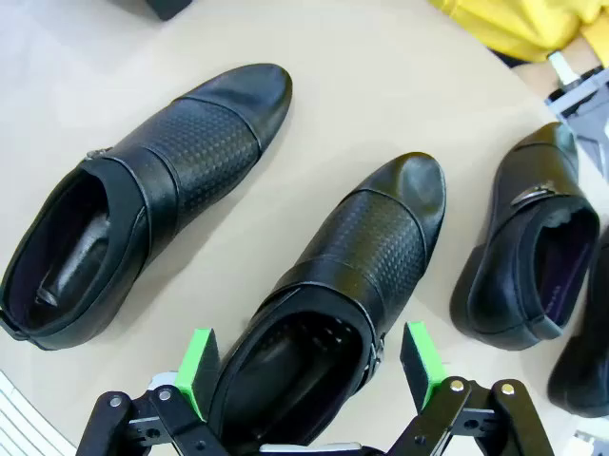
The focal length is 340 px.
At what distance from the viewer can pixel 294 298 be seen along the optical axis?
6.79 inches

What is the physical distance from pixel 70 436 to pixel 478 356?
14.51 inches

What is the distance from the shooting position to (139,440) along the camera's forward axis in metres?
0.088

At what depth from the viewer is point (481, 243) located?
0.288 metres

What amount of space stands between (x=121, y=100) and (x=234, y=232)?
16.0 cm

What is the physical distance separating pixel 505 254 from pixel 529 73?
1.067 ft

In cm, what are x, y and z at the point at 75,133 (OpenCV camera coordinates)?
(-20.2, -8.9, 25.0)

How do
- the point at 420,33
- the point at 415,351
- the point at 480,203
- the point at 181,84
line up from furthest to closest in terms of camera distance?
the point at 420,33 → the point at 480,203 → the point at 181,84 → the point at 415,351

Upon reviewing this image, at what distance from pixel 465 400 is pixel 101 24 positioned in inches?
16.36

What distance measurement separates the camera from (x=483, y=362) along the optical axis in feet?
0.892

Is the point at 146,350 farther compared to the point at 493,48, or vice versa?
the point at 493,48

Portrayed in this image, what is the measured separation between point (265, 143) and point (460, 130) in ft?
0.638

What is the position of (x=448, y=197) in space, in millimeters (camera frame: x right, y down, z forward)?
(130, -33, 290)

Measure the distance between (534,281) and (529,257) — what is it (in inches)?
0.70

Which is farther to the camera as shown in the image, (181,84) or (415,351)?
(181,84)

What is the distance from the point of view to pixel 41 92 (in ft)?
0.817

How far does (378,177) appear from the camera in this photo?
0.830 feet

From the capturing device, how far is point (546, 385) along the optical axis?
0.280m

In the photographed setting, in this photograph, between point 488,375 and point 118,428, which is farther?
point 488,375

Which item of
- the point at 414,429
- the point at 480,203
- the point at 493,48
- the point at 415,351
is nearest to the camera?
the point at 414,429

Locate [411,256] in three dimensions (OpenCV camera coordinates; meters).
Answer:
(0.074, 0.015, 0.229)

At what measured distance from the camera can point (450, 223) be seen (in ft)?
0.938

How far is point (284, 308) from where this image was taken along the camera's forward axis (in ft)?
0.552
